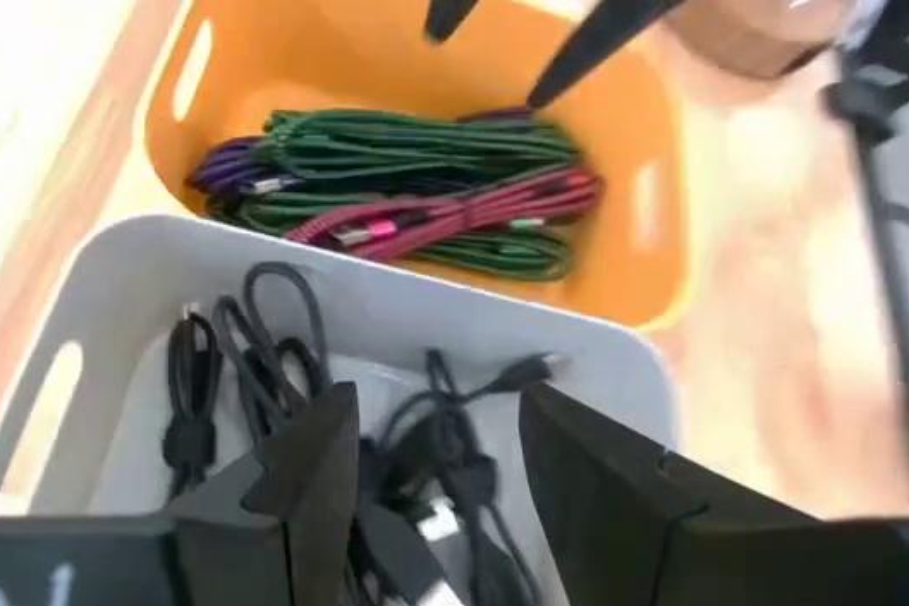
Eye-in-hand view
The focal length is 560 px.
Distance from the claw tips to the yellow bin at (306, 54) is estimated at 22.6 cm.
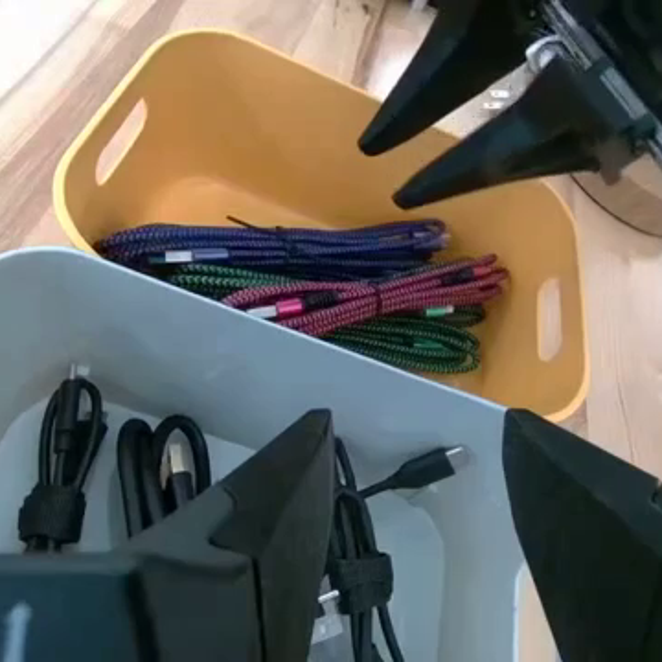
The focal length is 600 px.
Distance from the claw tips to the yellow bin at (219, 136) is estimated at 23.6 cm.
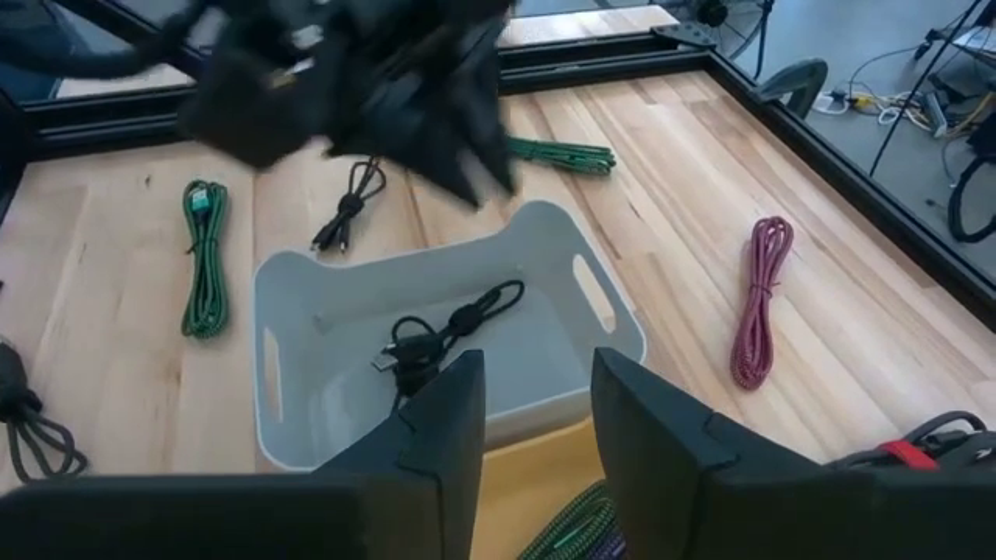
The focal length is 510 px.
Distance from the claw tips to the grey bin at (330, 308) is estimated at 25.9 cm.
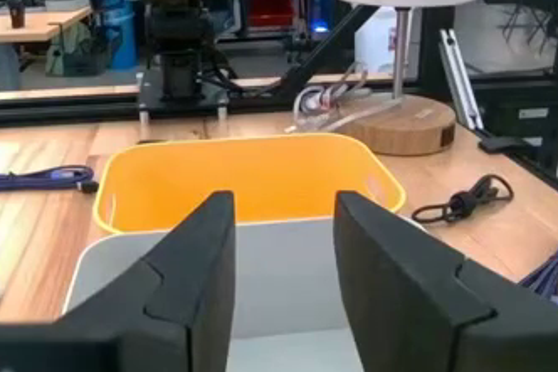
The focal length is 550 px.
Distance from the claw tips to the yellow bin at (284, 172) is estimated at 35.7 cm.
